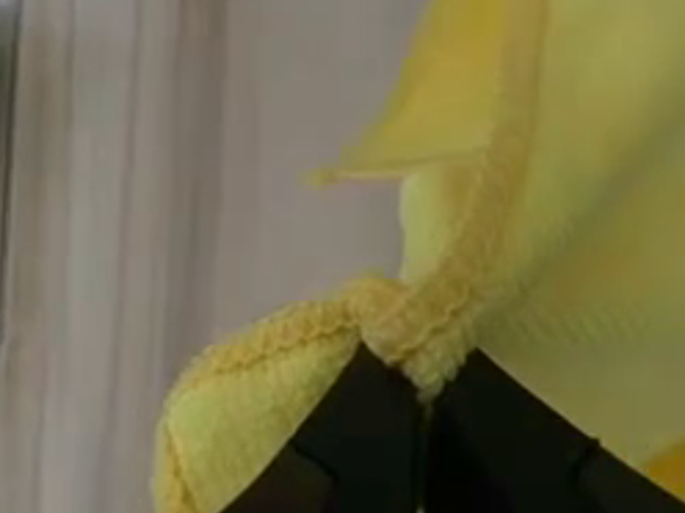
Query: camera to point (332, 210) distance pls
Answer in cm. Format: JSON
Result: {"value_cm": 36.4}
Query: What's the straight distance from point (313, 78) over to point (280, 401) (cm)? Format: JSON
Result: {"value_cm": 28.2}
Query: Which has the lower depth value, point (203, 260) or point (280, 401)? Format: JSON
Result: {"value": "point (280, 401)"}
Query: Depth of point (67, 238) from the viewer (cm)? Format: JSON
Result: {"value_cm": 42.2}
